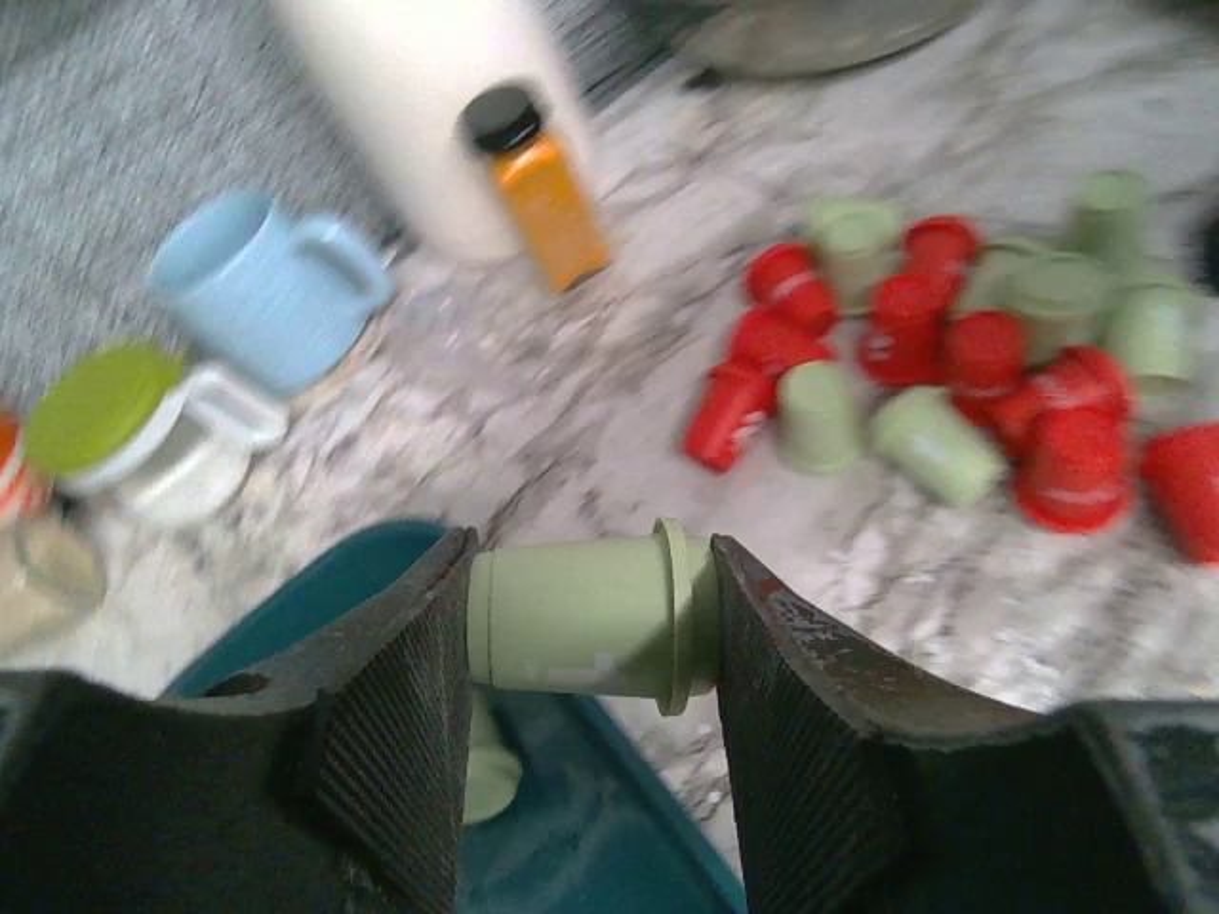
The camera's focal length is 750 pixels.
Which direction, right or left, would a robot push the blue mug to get it to the orange spice bottle?
right
Does the orange spice bottle come in narrower than 8 cm? Reply YES or NO.
YES
Do you think the blue mug is narrow enough for the gripper fingers if they open to 20 cm? Reply YES or NO.
YES
